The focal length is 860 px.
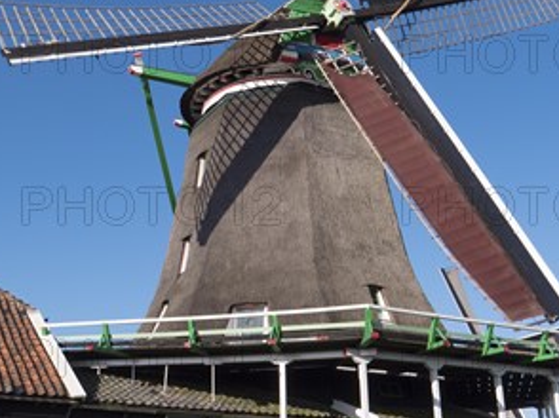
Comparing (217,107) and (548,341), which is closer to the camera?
(548,341)

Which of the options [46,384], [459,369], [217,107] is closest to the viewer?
[46,384]

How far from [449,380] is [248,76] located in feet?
32.8

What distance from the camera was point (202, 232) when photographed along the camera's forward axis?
23418 mm

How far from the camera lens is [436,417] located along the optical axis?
65.5 feet

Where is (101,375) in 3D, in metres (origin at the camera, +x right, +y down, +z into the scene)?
(-4.30, 4.01, 20.81)

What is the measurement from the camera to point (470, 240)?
21109mm

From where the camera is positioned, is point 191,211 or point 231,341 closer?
point 231,341

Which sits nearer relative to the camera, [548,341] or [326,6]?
[548,341]

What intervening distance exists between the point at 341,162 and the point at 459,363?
638 centimetres

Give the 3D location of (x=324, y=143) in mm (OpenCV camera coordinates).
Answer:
(1217, -1816, 23791)

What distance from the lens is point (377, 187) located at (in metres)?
24.0

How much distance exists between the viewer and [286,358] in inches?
770

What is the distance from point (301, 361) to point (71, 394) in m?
5.39

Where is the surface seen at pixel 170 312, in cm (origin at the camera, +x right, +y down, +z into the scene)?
(-291, 274, 2292)

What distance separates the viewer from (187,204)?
24.8 metres

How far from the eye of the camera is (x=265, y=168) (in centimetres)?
2367

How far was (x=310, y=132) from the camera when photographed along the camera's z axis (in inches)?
937

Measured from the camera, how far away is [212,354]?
2012 cm

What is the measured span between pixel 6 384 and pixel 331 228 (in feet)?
29.4

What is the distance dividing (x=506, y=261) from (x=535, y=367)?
288 centimetres

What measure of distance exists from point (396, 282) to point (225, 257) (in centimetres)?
439

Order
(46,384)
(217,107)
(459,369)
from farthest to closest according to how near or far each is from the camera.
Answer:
1. (217,107)
2. (459,369)
3. (46,384)
